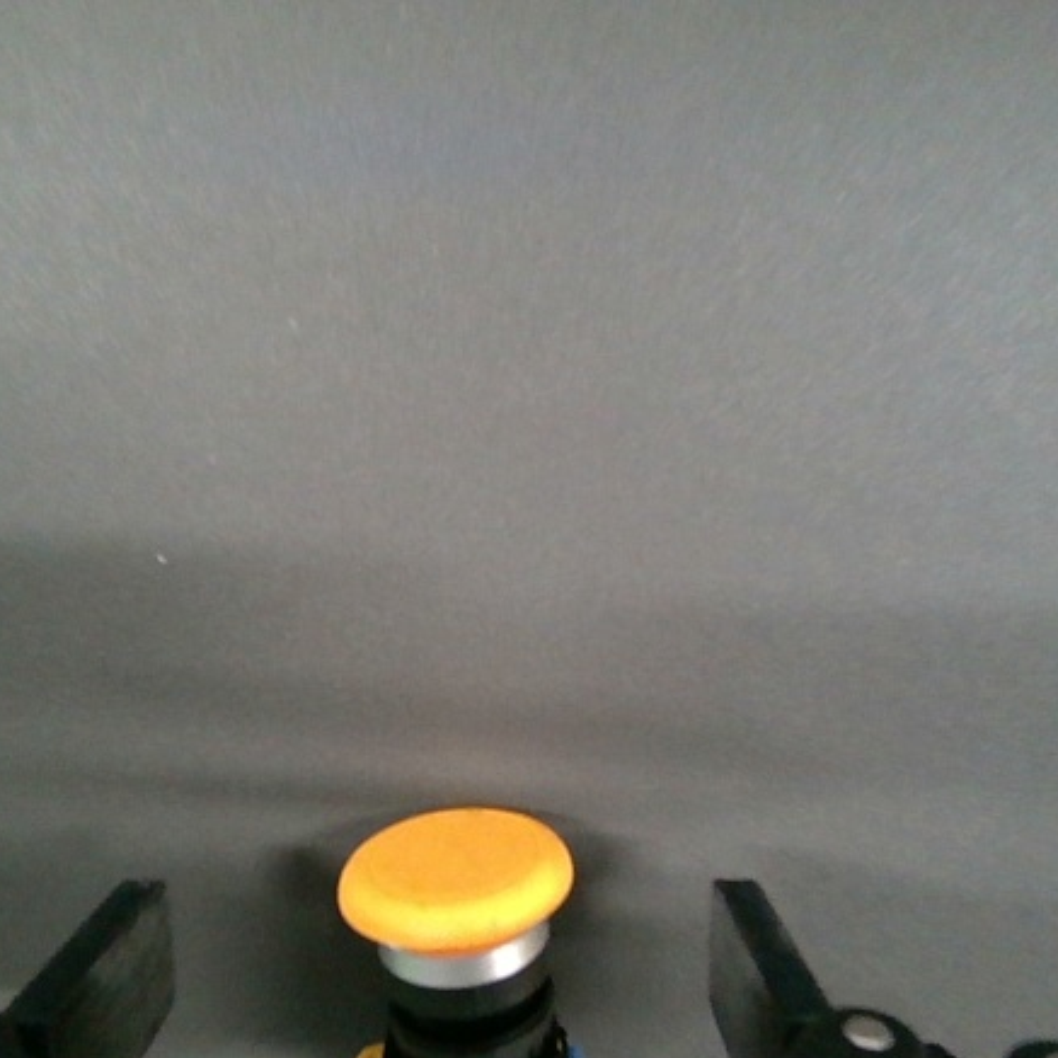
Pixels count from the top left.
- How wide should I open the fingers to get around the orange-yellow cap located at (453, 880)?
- Looks like 3.8 centimetres.
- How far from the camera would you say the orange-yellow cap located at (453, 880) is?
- 15.2 centimetres, roughly.
